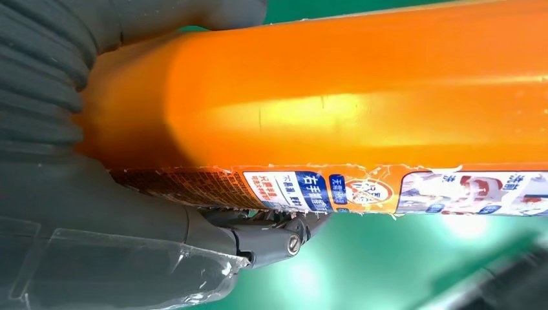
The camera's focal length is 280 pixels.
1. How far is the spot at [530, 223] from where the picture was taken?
The camera is 520 millimetres from the spot at [530, 223].
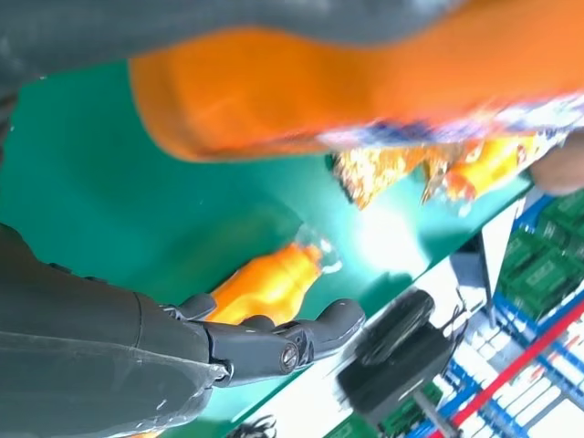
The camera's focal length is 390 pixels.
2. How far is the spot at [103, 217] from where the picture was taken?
The camera is 307 millimetres from the spot at [103, 217].
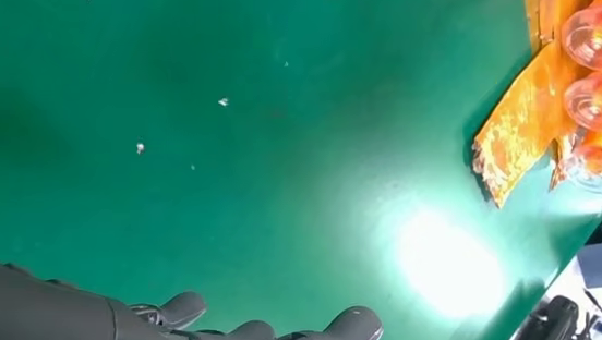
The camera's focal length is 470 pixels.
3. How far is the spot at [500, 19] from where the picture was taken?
The camera is 412 millimetres from the spot at [500, 19].
